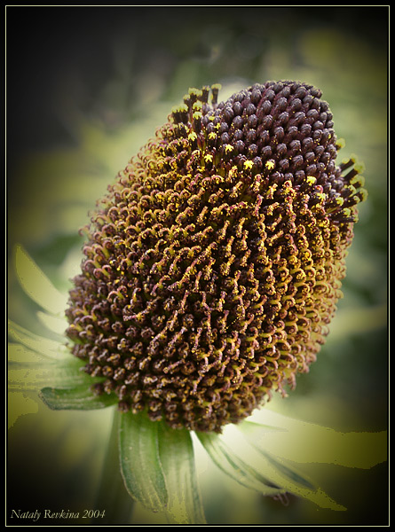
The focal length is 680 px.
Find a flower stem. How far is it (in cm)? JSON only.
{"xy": [113, 487], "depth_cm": 7.9}
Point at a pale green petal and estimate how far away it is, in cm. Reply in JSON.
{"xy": [317, 442], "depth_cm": 8.6}
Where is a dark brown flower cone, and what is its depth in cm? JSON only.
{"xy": [218, 257], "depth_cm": 7.5}
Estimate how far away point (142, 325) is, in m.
0.076
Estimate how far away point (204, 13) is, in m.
0.089
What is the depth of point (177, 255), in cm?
7.5
